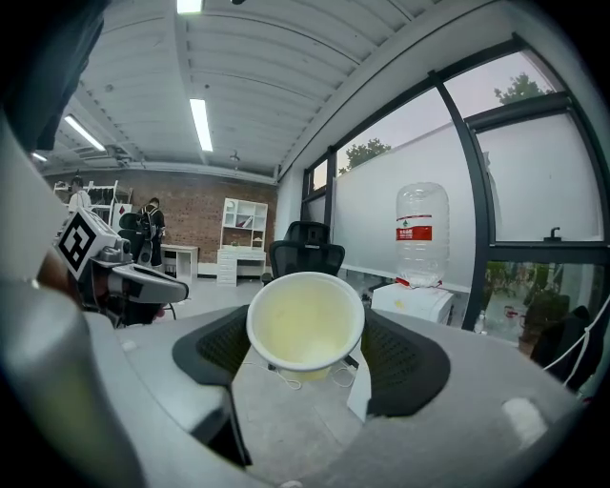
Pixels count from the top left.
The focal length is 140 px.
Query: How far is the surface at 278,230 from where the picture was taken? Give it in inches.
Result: 127.5 inches
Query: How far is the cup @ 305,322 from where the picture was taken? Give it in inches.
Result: 3.7 inches
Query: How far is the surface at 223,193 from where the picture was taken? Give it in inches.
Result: 118.6 inches
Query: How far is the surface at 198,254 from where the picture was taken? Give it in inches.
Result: 112.9 inches
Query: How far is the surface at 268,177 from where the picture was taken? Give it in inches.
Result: 128.7 inches
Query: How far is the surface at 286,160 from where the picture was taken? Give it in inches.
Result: 112.5 inches
